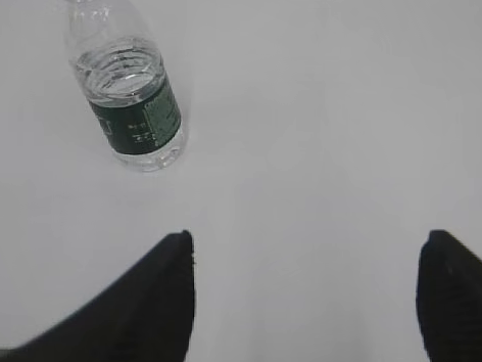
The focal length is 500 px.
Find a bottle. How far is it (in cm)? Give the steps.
Location: (115, 59)
Edges: (76, 77), (152, 41)
Size in pixels = √((152 − 76)² + (77 − 41)²) = 84 px
True size ≈ 5.5 cm
Distance = focal length × true size ÷ size in pixels = 500 × 5.5 ÷ 84 = 32.7 cm
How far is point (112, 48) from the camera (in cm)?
32.6
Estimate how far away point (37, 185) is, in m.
0.401
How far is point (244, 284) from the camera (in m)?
0.350
